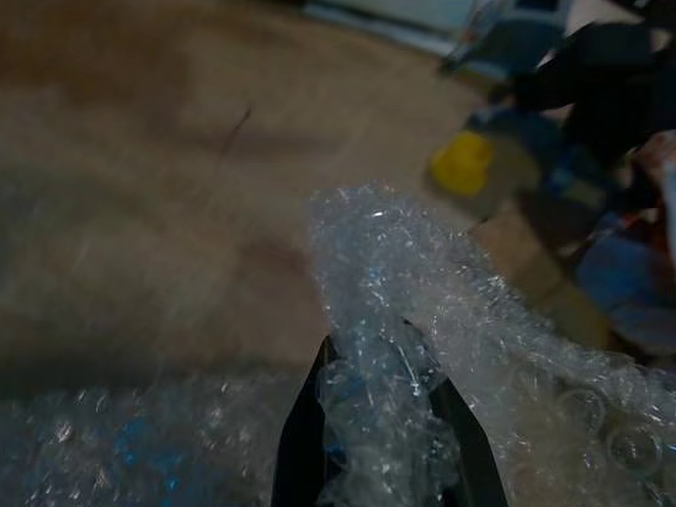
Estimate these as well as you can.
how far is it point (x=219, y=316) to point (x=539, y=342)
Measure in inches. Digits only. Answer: 4.4
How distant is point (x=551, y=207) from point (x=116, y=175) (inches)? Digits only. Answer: 8.7
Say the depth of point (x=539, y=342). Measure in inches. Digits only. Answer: 4.8
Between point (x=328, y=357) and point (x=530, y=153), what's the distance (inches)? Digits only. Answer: 10.3
